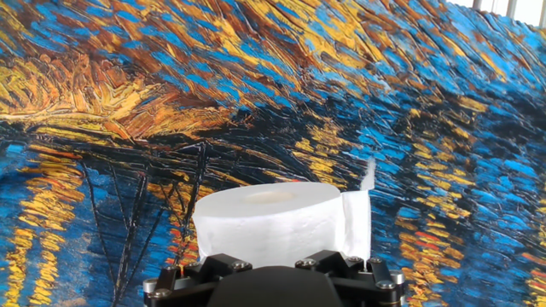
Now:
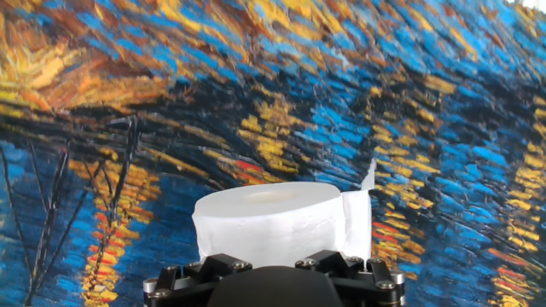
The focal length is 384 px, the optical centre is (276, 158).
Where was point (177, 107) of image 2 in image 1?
[239, 132]
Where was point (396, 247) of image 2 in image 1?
[437, 254]
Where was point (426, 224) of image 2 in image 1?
[464, 232]
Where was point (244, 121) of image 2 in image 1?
[297, 143]
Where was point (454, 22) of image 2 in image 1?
[484, 47]
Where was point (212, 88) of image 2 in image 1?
[269, 114]
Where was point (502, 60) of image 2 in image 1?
[529, 81]
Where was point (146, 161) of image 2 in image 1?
[213, 182]
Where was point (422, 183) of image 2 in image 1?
[460, 195]
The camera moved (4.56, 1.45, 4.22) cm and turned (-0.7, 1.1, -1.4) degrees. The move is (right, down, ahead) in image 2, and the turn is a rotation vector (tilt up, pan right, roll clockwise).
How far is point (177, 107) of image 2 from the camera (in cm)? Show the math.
Match in image 1: (239, 132)
Lens distortion: small
Corrected for the turn = (239, 132) rotated by (0.7, -1.1, 1.4) degrees = (232, 126)
Shift in x = 232 - 177 = 55 px
Pixels from centre = 232 - 276 = -44 px
Depth = (focal length * move right - pixels from centre * move ahead) / shift = (384 * 4.56 - (-44) * 4.22) / 55 = (1751.04 - (-185.68)) / 55 = 1936.72 / 55 = 35.2 cm
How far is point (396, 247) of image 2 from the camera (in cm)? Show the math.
Match in image 1: (437, 254)
Lens distortion: small
Corrected for the turn = (437, 254) rotated by (0.7, -1.1, 1.4) degrees = (426, 252)
Shift in x = 426 - 396 = 30 px
Pixels from centre = 426 - 276 = 150 px
Depth = (focal length * move right - pixels from centre * move ahead) / shift = (384 * 4.56 - 150 * 4.22) / 30 = (1751.04 - 633) / 30 = 1118.04 / 30 = 37.3 cm
